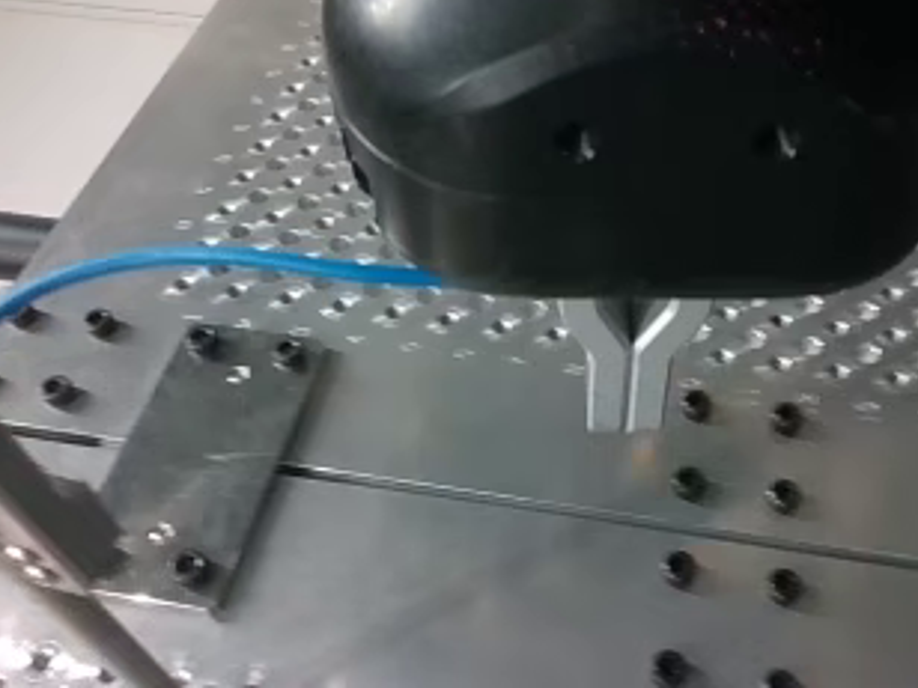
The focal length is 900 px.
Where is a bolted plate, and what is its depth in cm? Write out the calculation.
Location: (216, 451)
Edges: (143, 592), (255, 332)
Apparent size = √((255 − 143)² + (592 − 332)²) = 283 px
Actual size ≈ 9.5 cm
Distance from the camera = focal length × actual size ÷ apparent size = 900 × 9.5 ÷ 283 = 30.2 cm
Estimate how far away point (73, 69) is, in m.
1.538
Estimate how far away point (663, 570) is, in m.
0.268
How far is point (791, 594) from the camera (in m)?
0.266
